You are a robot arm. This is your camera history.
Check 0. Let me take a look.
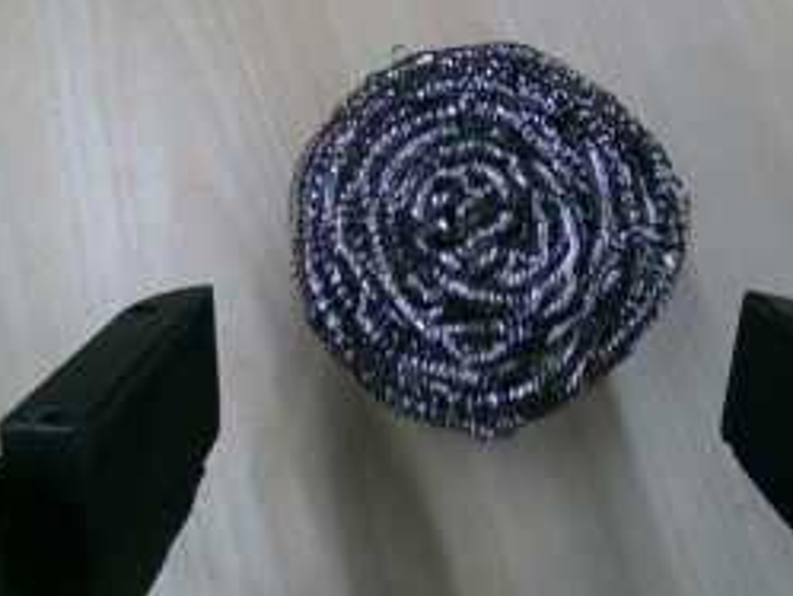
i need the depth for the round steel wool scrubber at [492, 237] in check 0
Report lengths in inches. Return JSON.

{"result_in": 3.7}

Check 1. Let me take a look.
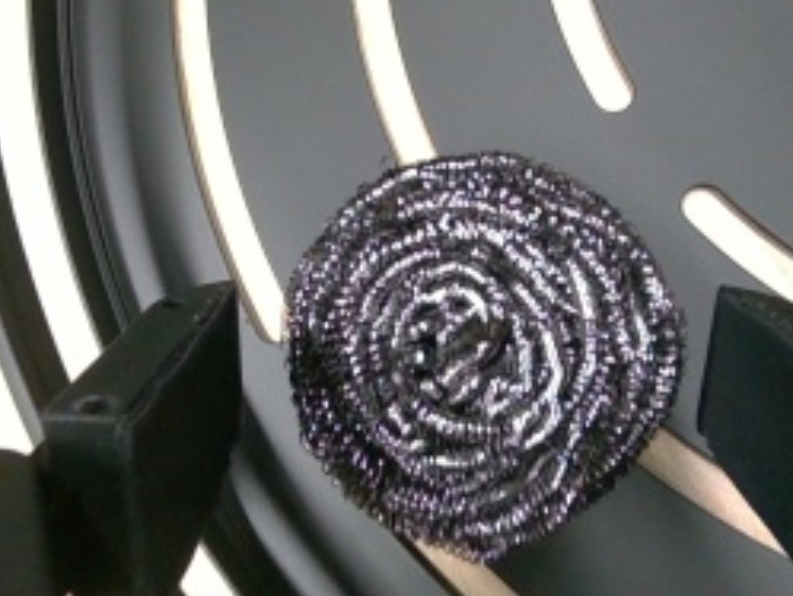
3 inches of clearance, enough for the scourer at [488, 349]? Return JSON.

{"result": true}

